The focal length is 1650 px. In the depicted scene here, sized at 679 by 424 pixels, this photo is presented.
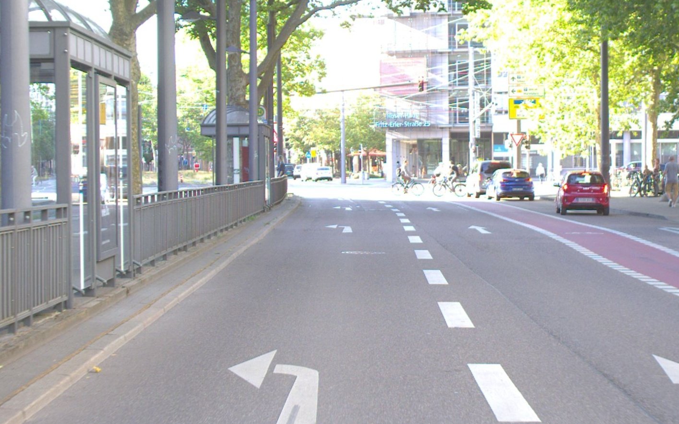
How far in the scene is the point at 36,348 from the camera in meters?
12.3

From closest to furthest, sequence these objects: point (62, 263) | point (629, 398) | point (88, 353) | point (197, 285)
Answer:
1. point (629, 398)
2. point (88, 353)
3. point (62, 263)
4. point (197, 285)

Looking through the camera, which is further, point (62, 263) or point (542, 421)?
point (62, 263)

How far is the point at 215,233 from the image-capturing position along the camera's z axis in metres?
28.0

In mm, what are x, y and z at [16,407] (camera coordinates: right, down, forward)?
(-1984, 1196, 10143)

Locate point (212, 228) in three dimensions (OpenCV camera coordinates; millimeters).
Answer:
(-2135, 279, 27771)

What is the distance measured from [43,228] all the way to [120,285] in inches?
128

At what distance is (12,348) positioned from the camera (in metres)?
12.2

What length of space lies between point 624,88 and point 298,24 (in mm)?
19931

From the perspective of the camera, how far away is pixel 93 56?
15.8m

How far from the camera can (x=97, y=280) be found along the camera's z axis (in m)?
15.9

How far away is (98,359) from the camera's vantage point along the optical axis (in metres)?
12.7

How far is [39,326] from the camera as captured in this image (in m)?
13.3

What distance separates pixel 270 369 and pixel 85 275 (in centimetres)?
292

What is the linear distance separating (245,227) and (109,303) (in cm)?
1940

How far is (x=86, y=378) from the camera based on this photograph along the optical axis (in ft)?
37.9

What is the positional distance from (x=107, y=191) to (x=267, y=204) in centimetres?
2693

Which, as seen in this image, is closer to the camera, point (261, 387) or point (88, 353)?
point (261, 387)

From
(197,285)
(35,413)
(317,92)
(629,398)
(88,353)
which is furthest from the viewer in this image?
(317,92)

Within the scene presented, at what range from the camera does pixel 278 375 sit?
40.7ft

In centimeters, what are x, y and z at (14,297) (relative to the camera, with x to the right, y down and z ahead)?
(-239, 63, 1217)

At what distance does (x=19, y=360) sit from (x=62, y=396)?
1.09 metres

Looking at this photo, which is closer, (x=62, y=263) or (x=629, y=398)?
(x=629, y=398)
